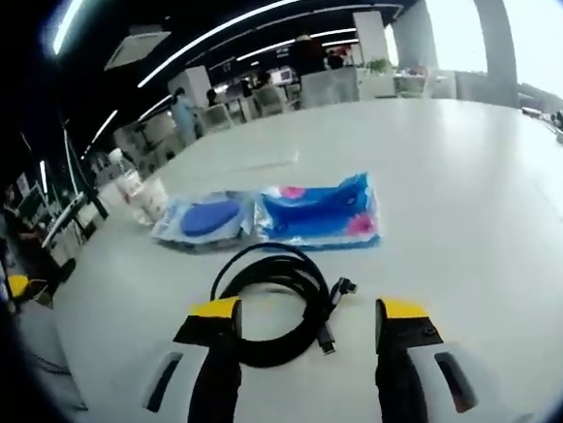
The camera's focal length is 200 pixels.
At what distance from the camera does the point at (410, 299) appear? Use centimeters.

12.8 cm

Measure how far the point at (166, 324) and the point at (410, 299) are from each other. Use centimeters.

24.2 cm

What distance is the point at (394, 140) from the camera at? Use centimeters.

35.9 cm

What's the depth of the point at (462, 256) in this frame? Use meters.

0.131 m

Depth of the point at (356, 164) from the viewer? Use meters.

0.319 m

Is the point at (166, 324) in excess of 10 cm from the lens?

yes

